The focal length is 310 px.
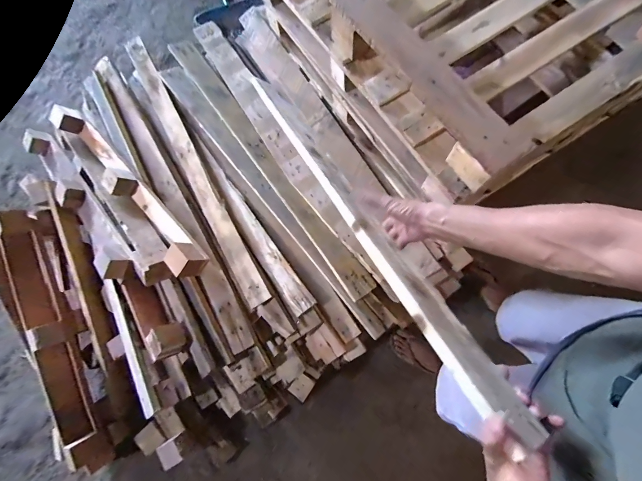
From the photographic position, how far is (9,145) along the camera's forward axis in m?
1.471

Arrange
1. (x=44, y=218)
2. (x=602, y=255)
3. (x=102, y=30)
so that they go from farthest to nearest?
(x=102, y=30) → (x=44, y=218) → (x=602, y=255)

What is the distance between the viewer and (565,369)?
44.0 centimetres

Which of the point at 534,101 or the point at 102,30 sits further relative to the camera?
the point at 102,30

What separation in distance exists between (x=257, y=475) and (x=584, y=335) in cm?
127.7

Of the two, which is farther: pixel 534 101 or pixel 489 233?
pixel 534 101

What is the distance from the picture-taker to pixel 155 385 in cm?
98.8

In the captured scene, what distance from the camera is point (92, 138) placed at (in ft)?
3.686

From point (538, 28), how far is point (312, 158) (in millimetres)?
764

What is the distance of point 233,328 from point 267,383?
0.789 ft

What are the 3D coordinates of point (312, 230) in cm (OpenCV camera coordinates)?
(-2.6, -3.2, 97.5)

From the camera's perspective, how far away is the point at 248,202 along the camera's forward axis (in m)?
1.021

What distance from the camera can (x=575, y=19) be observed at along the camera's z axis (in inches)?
28.29

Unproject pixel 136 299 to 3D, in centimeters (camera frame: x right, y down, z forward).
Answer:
(-59.0, 19.1, 98.9)

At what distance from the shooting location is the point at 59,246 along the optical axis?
113.6cm

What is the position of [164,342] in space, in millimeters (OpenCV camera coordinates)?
(-451, 295, 893)

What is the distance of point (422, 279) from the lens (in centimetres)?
52.0

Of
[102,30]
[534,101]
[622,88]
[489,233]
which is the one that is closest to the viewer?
[489,233]

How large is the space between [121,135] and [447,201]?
1128 mm

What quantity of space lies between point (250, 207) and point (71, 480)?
1.195 metres

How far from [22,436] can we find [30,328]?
0.558 m

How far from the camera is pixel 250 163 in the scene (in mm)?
1048

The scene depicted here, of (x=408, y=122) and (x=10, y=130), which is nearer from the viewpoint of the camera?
(x=408, y=122)
